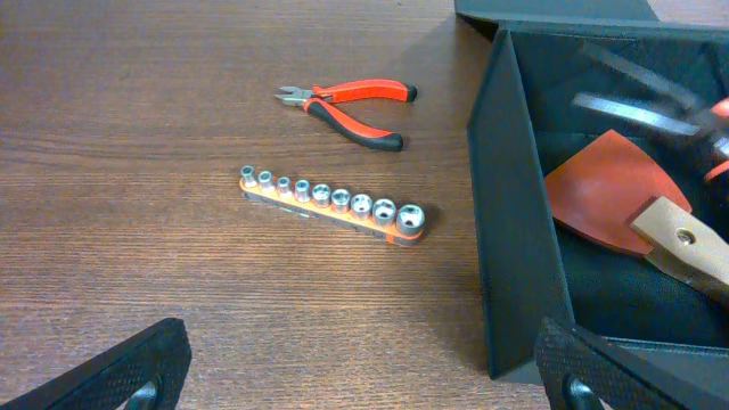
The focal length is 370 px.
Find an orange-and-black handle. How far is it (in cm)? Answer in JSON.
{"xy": [376, 138], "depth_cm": 26.3}
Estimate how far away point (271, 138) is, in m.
0.279
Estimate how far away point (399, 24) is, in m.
0.364
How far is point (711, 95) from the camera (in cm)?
24.2
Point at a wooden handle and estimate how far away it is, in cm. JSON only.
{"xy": [689, 254], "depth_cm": 20.5}
